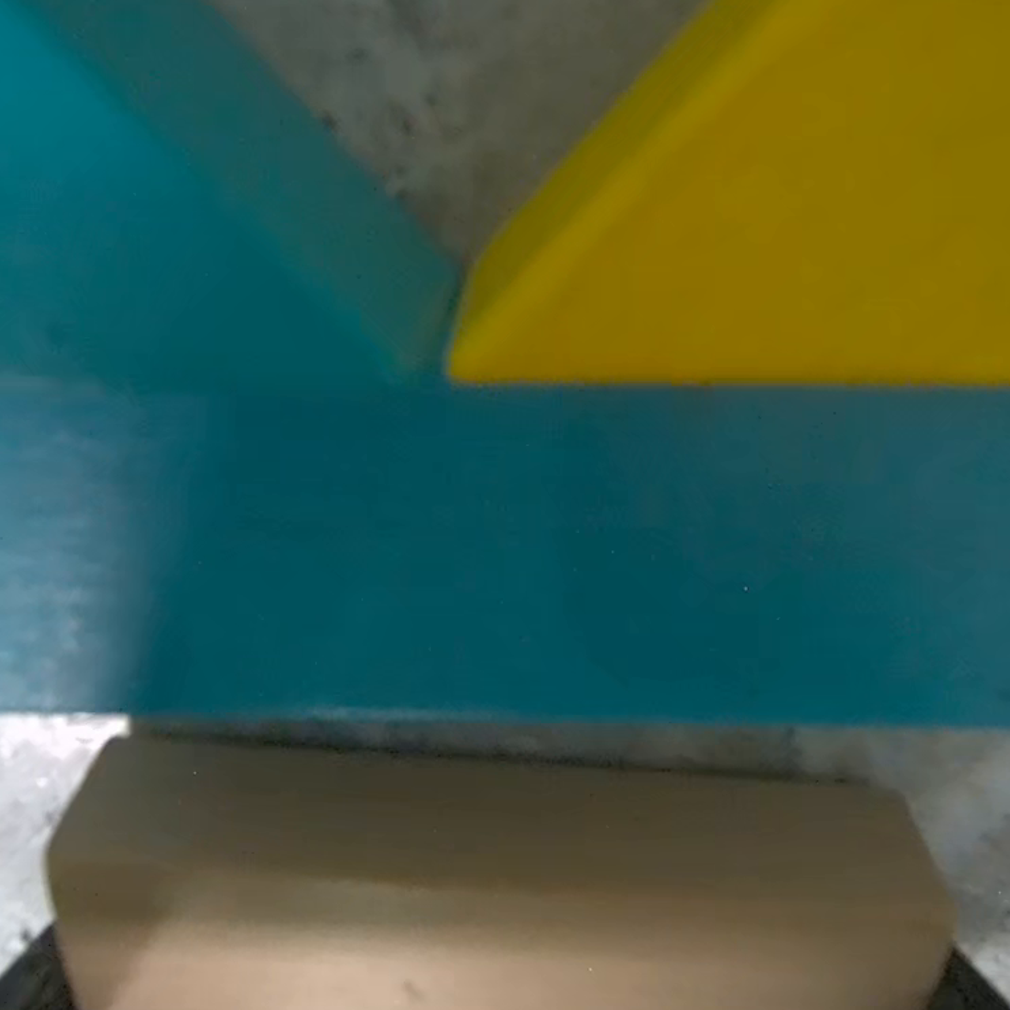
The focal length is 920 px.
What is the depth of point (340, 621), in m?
0.065
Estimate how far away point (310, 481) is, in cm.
6.0
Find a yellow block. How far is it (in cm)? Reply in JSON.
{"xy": [993, 146], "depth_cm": 4.7}
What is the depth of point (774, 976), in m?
0.074
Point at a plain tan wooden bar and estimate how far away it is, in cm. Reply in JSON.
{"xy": [313, 910], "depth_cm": 7.3}
